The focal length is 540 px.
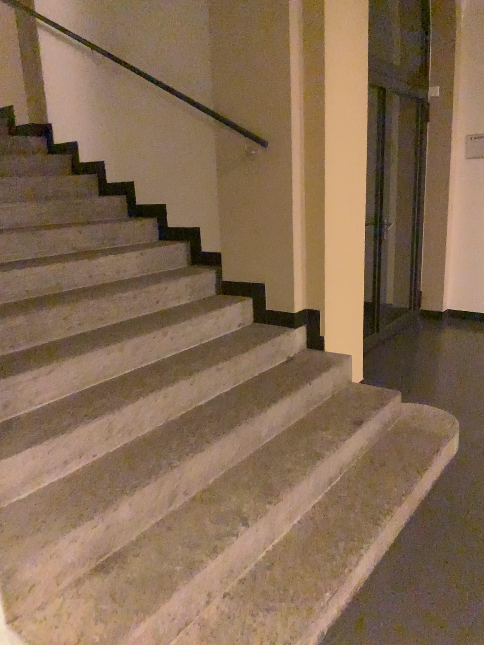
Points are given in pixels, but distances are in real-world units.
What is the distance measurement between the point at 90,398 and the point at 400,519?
136 cm

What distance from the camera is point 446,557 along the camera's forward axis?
2.09 m

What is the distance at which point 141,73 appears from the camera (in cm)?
360

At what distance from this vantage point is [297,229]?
9.88 feet

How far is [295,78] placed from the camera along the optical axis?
2.82 m

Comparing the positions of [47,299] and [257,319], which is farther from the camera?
[257,319]

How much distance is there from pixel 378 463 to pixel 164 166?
2365 mm

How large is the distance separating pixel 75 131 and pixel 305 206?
212 cm

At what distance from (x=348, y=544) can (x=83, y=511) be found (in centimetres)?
96

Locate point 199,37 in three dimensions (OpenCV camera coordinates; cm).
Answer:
(-26, -171, 330)

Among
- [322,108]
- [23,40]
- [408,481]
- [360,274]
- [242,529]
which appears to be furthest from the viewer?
[23,40]

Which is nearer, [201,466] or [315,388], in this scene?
[201,466]

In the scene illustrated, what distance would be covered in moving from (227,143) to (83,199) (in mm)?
1244

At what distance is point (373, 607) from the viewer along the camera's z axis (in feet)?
6.12

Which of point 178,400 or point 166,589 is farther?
point 178,400

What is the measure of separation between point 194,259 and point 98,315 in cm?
102

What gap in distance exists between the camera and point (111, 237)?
3.43 metres

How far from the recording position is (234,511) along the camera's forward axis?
1.95 meters

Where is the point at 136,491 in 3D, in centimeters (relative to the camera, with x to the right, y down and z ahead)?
(-36, 60, 184)

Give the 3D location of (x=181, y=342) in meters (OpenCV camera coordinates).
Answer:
(-0.31, 0.14, 2.81)

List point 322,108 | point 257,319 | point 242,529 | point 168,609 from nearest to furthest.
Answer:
point 168,609
point 242,529
point 322,108
point 257,319

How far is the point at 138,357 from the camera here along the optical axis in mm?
2562

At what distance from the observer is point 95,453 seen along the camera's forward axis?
80.6 inches
